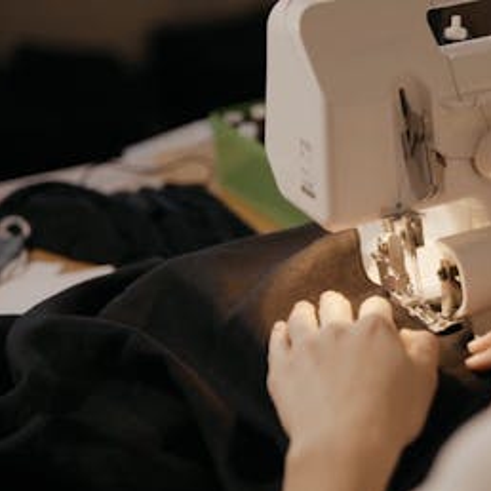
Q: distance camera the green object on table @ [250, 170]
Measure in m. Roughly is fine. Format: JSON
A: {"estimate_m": 1.7}
